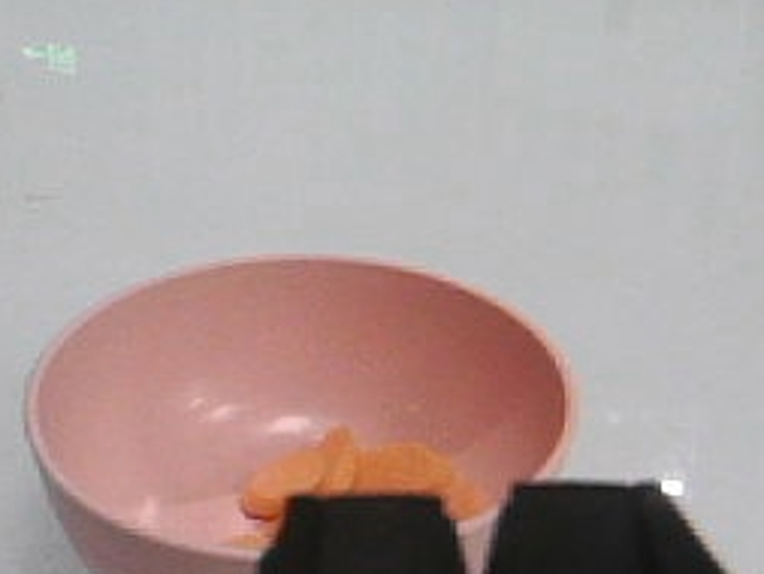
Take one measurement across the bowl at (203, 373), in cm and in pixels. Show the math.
Actual span: about 13.9 cm
Opposite edges: (50, 496), (562, 365)
Span in pixels = sqrt((562 - 50)^2 + (496 - 365)^2) = 528 px
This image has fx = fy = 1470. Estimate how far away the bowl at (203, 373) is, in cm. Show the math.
Distance from the camera = focal length * actual span / span in pixels = 1470 * 13.9 / 528 = 38.7 cm
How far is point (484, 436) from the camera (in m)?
0.42
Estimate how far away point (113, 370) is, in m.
0.41
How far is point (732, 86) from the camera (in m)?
0.75
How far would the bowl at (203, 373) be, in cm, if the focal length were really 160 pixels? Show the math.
Distance from the camera = focal length * actual span / span in pixels = 160 * 13.9 / 528 = 4.2 cm
